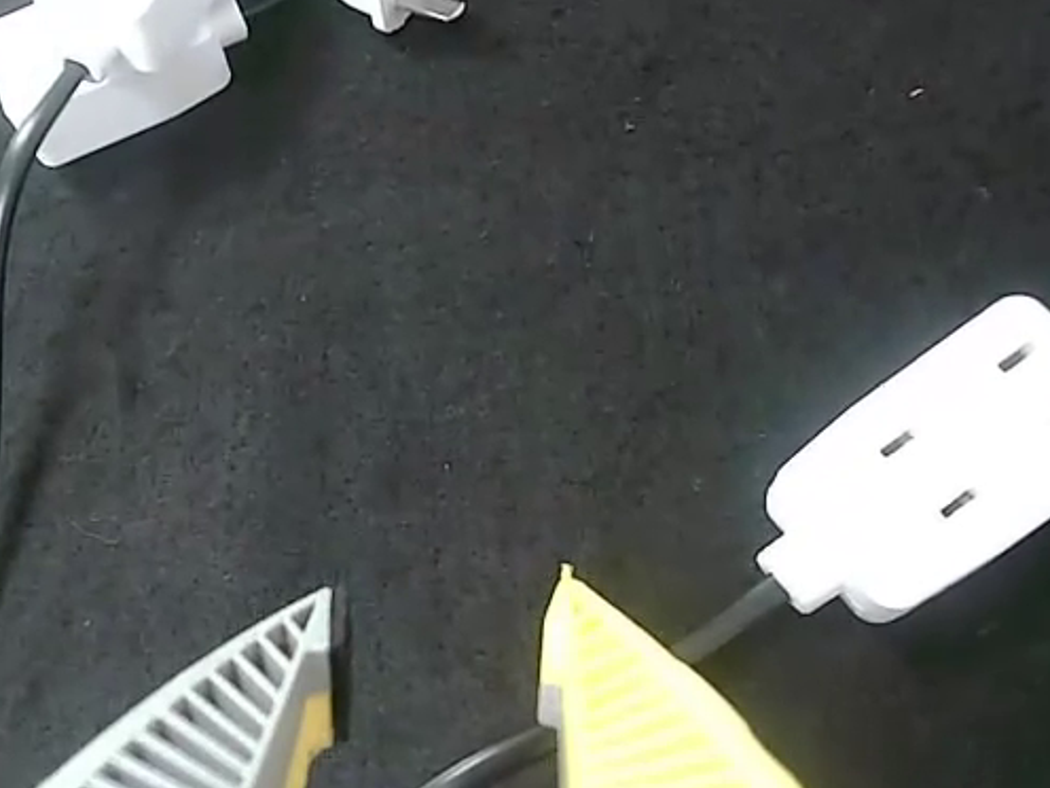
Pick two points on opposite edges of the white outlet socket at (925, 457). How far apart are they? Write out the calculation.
Actual size ≈ 2.7 cm
Opposite edges: (874, 388), (997, 555)
Apparent size = √((997 - 874)² + (555 - 388)²) = 207 px
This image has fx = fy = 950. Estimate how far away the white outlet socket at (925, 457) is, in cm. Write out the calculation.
Distance from the camera = focal length × actual size / apparent size = 950 × 2.7 / 207 = 12.4 cm
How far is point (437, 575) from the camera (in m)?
0.15
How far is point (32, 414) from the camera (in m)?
0.18
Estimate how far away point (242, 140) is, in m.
0.19
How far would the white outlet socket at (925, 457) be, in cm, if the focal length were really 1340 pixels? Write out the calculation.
Distance from the camera = focal length × actual size / apparent size = 1340 × 2.7 / 207 = 17.5 cm
